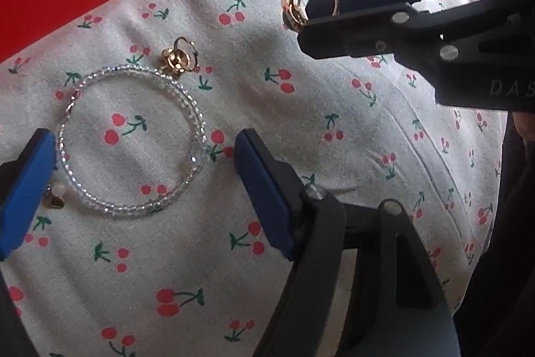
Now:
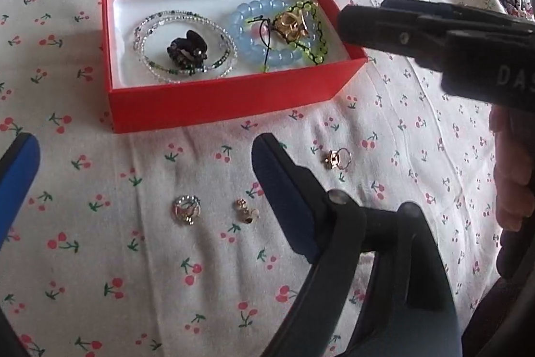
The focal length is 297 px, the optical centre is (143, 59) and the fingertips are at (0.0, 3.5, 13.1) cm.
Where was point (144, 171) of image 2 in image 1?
out of view
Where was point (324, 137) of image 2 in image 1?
[147, 35]
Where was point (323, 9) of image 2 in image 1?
out of view
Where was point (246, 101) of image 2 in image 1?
out of view
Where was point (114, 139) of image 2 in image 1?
out of view
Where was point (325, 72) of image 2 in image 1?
out of view
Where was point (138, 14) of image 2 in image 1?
out of view
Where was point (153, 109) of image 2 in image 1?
out of view
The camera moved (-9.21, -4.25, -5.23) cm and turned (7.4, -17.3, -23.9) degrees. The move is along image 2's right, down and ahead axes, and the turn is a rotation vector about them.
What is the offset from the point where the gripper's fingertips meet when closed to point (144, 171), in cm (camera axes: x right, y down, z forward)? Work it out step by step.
In image 1: out of view, so can't triangulate
Depth: about 17.3 cm
Right of the camera: about 0.1 cm
Down from the camera: about 6.9 cm
Offset = (right, down, depth) - fingertips = (0.1, 6.9, 17.3) - (0.0, 3.5, 13.1) = (0.1, 3.4, 4.2) cm
If I closed now, would that point be between the fingertips? no
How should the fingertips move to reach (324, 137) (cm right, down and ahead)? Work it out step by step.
In image 1: (147, 35)
Lens distortion: too large to triangulate
Depth: about 18.5 cm
Right of the camera: about 13.5 cm
Down from the camera: about 5.8 cm
Offset = (right, down, depth) - fingertips = (13.5, 5.8, 18.5) - (0.0, 3.5, 13.1) = (13.5, 2.3, 5.4) cm
If I closed now, would that point be between the fingertips? no
